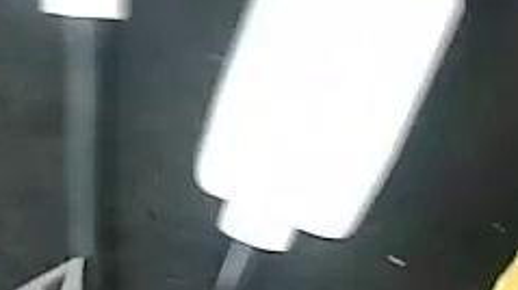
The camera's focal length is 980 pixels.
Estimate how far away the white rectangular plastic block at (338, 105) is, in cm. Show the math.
Actual span ~ 3.2 cm
Endpoints: (228, 62), (406, 132)
Span in pixels = sqrt((406 - 228)**2 + (132 - 62)**2) = 191 px
Distance = focal length * actual span / span in pixels = 980 * 3.2 / 191 = 16.4 cm
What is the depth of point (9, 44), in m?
0.185
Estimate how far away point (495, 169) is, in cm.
18.4
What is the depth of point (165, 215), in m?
0.189
